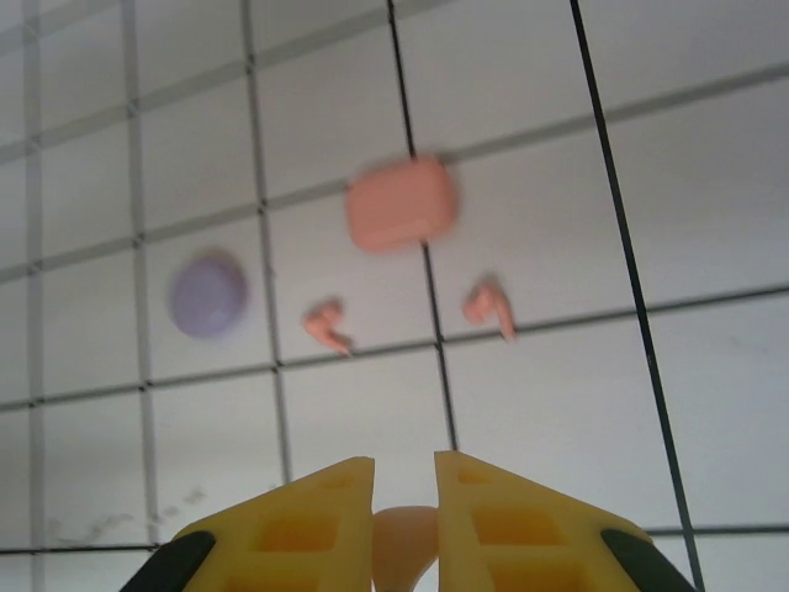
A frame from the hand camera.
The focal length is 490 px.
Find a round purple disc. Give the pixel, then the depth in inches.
column 207, row 296, 11.3 inches
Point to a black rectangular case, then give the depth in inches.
I can't answer that: there isn't a black rectangular case in the photo.
